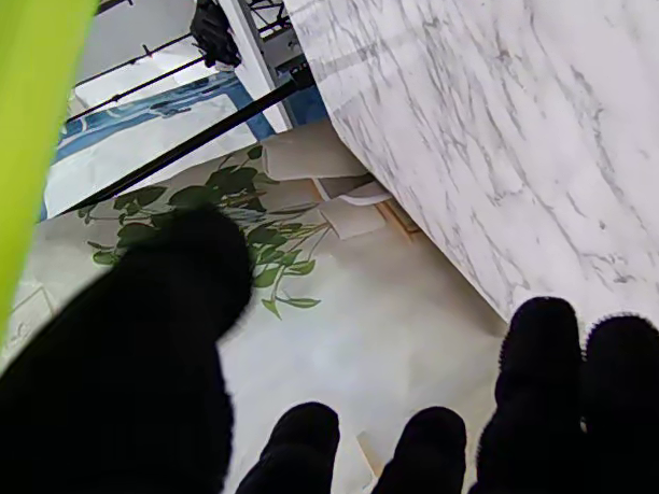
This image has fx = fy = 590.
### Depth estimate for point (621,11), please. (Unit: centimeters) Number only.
20.6

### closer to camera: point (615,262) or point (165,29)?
point (615,262)

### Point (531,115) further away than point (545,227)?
No.

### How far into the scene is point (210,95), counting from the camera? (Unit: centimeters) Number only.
272.8

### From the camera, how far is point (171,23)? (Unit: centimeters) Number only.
335.4

